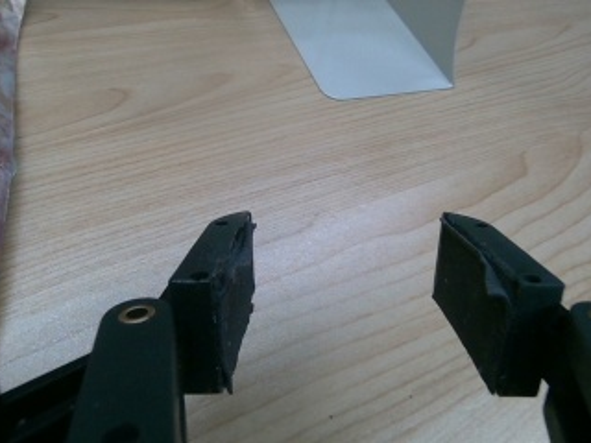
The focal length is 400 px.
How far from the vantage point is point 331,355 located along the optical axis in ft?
0.45

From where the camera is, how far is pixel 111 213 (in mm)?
150

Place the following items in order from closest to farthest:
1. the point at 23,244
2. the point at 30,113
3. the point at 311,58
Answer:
the point at 23,244 < the point at 30,113 < the point at 311,58

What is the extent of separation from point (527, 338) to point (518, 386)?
10 mm

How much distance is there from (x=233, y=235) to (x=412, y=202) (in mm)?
114

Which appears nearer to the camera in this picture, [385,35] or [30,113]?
[30,113]

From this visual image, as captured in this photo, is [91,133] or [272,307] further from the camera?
[91,133]

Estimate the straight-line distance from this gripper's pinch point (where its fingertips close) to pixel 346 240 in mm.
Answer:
50

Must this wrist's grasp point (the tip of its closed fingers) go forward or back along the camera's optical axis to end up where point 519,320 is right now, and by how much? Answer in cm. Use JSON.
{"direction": "back", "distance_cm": 4.4}

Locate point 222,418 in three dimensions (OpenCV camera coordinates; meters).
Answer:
(-0.022, 0.059, 0.120)

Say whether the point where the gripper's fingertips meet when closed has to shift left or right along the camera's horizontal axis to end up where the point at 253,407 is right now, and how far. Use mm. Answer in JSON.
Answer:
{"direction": "left", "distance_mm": 26}

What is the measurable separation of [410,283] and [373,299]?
0.060 feet

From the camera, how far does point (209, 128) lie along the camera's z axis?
0.18 m

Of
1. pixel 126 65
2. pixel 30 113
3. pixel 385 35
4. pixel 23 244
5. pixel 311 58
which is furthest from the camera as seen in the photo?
pixel 385 35

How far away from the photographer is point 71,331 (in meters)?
0.13

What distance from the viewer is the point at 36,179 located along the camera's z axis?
152 millimetres

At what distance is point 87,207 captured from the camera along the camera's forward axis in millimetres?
150

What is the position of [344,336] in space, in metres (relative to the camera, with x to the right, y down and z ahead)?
(0.017, 0.041, 0.141)

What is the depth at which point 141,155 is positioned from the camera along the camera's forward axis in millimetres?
167

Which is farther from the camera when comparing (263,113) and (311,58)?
(311,58)

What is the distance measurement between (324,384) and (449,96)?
180mm

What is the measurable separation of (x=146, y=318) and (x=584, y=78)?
1.085 feet

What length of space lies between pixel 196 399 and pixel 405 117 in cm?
16.9

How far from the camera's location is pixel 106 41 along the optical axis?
0.657 ft

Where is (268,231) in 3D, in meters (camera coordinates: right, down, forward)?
(-0.010, 0.004, 0.158)

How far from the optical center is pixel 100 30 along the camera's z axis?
20.4 cm

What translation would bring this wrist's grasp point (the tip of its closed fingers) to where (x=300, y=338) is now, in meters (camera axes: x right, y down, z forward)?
(-0.011, 0.033, 0.025)
